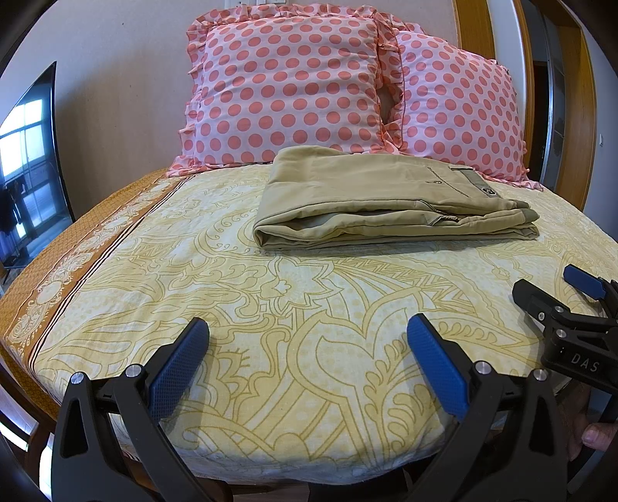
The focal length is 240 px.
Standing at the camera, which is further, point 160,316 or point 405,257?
point 405,257

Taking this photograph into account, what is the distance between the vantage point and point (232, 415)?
0.078 metres

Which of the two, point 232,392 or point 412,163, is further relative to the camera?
point 412,163

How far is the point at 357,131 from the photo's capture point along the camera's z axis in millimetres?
427

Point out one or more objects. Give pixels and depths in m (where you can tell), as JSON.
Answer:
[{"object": "bed", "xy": [270, 309], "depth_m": 0.129}, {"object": "dark screen", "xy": [27, 170]}, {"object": "khaki pants", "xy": [386, 201], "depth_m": 0.170}]

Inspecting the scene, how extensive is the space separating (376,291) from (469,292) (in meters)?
0.067

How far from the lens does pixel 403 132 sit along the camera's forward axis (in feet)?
1.525

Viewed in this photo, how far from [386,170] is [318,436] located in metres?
0.313

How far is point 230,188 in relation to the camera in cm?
31.4

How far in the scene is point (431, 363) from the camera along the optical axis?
81 mm

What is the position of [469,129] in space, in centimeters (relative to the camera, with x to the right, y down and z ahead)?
(35.6, -27.4, 38.4)

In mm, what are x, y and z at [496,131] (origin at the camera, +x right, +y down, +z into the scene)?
(442, -286, 371)

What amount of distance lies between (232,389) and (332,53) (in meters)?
0.573

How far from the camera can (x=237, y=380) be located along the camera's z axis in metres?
0.092

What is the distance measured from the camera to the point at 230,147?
431 millimetres

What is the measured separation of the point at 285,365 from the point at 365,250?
0.351ft

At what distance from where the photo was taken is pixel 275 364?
100mm
